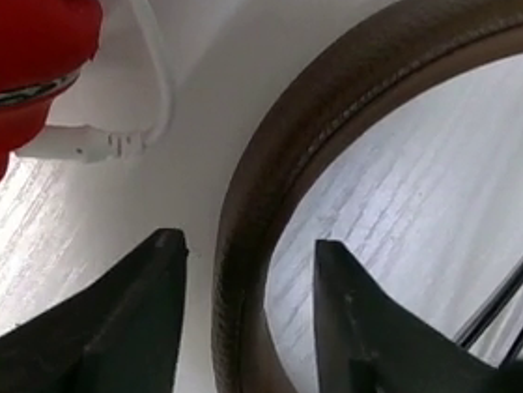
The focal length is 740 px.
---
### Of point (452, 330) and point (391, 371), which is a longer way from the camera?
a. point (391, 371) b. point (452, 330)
b

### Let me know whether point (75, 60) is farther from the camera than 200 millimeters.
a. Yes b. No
b

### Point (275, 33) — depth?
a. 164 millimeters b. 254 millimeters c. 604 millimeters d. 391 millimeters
a

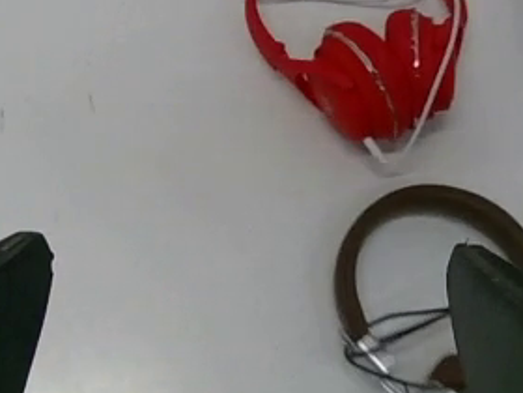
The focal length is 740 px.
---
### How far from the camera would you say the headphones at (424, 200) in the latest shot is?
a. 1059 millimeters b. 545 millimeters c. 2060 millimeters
b

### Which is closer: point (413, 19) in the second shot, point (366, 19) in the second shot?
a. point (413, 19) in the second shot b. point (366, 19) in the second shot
a

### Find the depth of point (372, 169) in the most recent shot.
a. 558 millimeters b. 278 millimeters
a

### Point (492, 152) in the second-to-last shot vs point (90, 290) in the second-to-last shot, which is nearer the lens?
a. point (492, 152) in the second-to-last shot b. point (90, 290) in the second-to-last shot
b

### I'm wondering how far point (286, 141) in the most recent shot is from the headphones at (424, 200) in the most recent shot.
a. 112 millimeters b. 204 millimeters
a

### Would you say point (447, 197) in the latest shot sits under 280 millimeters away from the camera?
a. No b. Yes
a

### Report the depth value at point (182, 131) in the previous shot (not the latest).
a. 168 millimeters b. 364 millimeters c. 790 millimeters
a

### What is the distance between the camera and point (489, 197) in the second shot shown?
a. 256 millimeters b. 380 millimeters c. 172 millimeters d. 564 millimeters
d

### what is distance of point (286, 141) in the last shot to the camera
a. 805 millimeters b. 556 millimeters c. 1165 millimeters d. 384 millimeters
b

